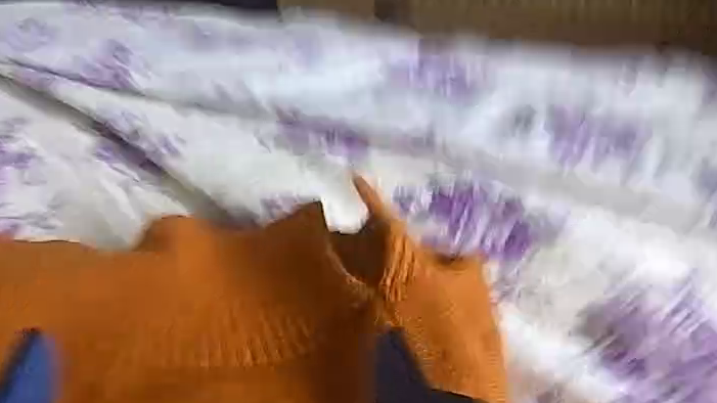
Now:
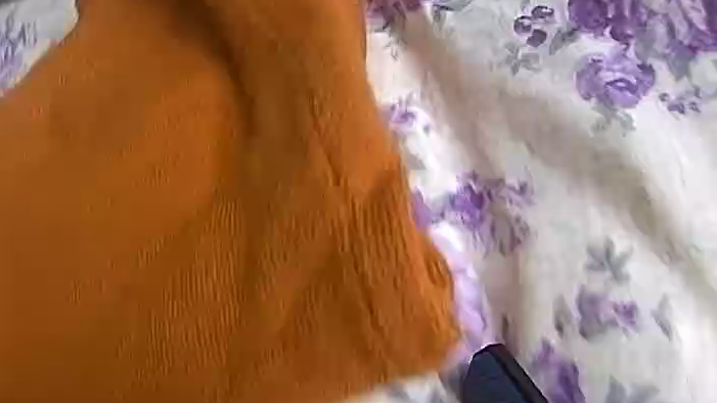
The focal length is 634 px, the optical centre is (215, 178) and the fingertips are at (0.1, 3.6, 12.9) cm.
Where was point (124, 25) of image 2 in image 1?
[210, 316]
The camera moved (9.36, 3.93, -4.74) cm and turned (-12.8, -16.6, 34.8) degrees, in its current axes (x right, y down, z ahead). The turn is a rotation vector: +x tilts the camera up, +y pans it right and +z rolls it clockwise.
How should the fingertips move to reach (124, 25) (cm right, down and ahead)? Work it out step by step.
In image 1: (210, 316)
Lens distortion: small
Corrected for the turn = (210, 316) rotated by (12.8, 16.6, -34.8) degrees = (427, 105)
Disparity in x = 427 - 124 = 303 px
Pixels from centre = 427 - 215 = 212 px
Depth = (focal length × move right - pixels from centre × move ahead) / disparity = (634 × 9.36 - 212 × (-4.74)) / 303 = (5934.24 - (-1004.88)) / 303 = 6939.12 / 303 = 22.9 cm
Right of the camera ≈ -3.4 cm
Down from the camera ≈ -5.7 cm
From the fingertips = (right, down, depth) - fingertips = (-3.4, -5.7, 22.9) - (0.1, 3.6, 12.9) = (-3.5, -9.3, 10.0) cm
If I closed now, would that point be between the fingertips? no
